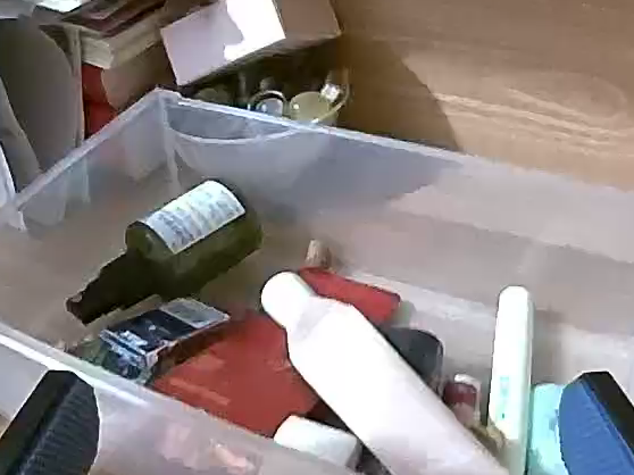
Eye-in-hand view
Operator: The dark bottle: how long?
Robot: That's around 3.6 in.
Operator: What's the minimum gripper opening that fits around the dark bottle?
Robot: That'd be about 1.5 in.
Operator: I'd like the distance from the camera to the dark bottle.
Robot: Depth: 12.1 in.
